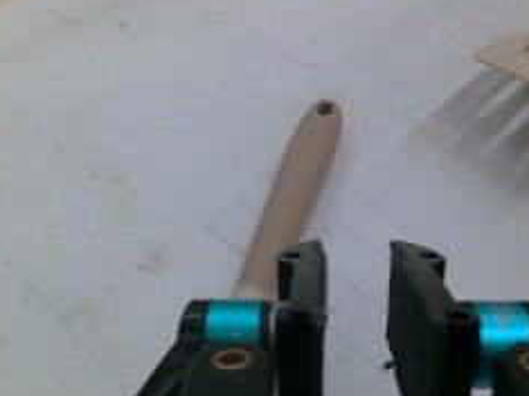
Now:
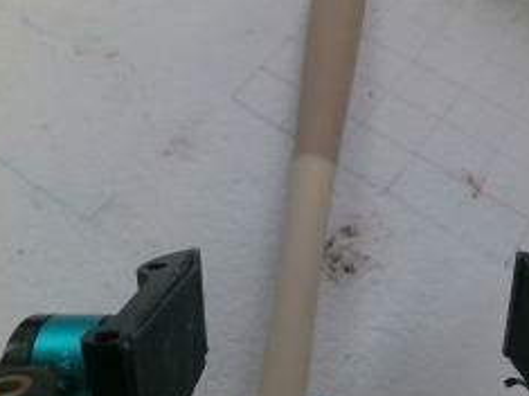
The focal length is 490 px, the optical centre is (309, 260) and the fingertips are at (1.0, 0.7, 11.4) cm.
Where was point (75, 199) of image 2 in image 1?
[57, 301]
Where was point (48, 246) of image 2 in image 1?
[24, 339]
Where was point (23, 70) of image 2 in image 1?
[46, 188]
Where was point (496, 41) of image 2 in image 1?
[450, 190]
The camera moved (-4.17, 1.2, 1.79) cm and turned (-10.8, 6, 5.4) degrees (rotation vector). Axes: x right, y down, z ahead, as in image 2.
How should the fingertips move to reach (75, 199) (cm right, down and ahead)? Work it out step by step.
In image 1: (57, 301)
Lens distortion: small
Without the rotation = (57, 301) rotated by (10.8, -6, -5.4) degrees = (-10, 236)
Parallax in x = -10 - 75 = -85 px
Pixels from centre = -10 - 309 = -319 px
Depth = (focal length * move right - pixels from centre * move ahead) / parallax = (490 * (-4.17) - (-319) * 1.79) / (-85) = (-2043.3 - (-571.01)) / (-85) = -1472.29 / (-85) = 17.3 cm
Right of the camera = (x - centre x) * depth / focal length = (75 - 309) * 17.3 / 490 = -8.3 cm
Down from the camera = (y - centre y) * depth / focal length = (199 - 260) * 17.3 / 490 = -2.2 cm
Offset = (right, down, depth) - fingertips = (-8.3, -2.2, 17.3) - (1.0, 0.7, 11.4) = (-9.3, -2.9, 5.9) cm
Between the fingers? no
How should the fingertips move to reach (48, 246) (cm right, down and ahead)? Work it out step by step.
In image 1: (24, 339)
Lens distortion: small
Without the rotation = (24, 339) rotated by (10.8, -6, -5.4) degrees = (-38, 278)
Parallax in x = -38 - 48 = -86 px
Pixels from centre = -38 - 309 = -347 px
Depth = (focal length * move right - pixels from centre * move ahead) / parallax = (490 * (-4.17) - (-347) * 1.79) / (-86) = (-2043.3 - (-621.13)) / (-86) = -1422.17 / (-86) = 16.5 cm
Right of the camera = (x - centre x) * depth / focal length = (48 - 309) * 16.5 / 490 = -8.8 cm
Down from the camera = (y - centre y) * depth / focal length = (246 - 260) * 16.5 / 490 = -0.5 cm
Offset = (right, down, depth) - fingertips = (-8.8, -0.5, 16.5) - (1.0, 0.7, 11.4) = (-9.8, -1.2, 5.1) cm
Between the fingers? no
